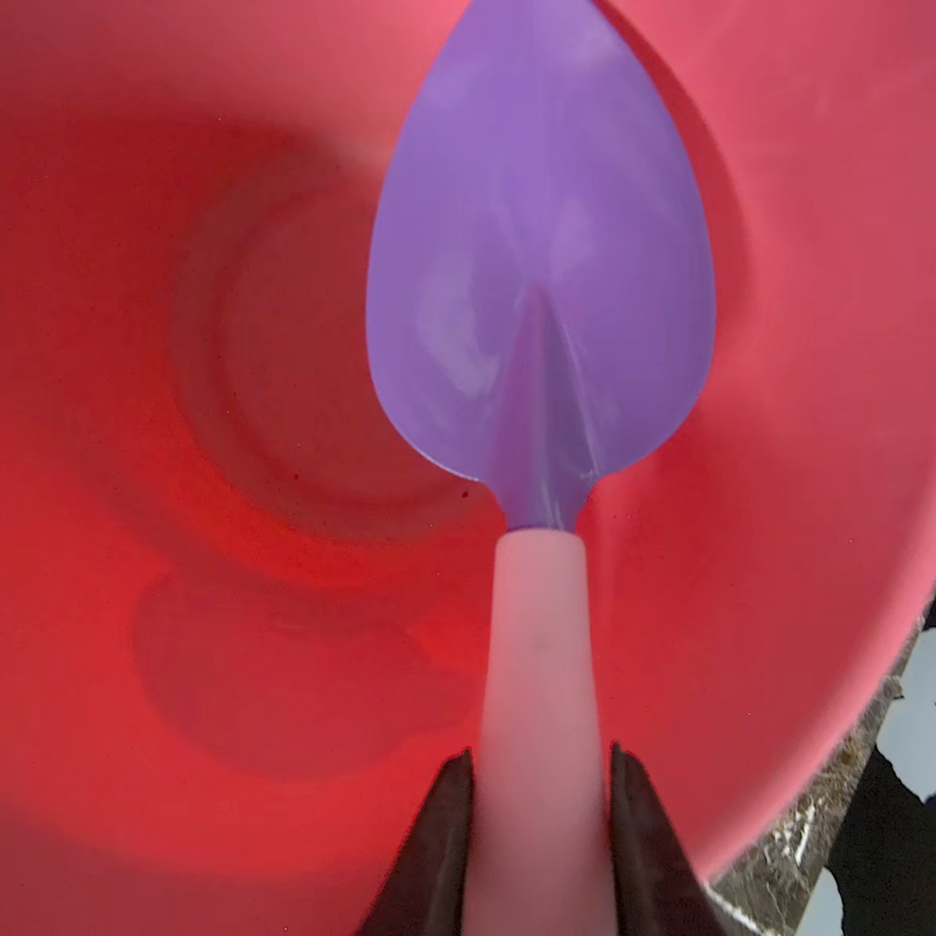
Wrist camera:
The gap from the gripper tips to the purple trowel at (539, 244) is around 9.9 cm.
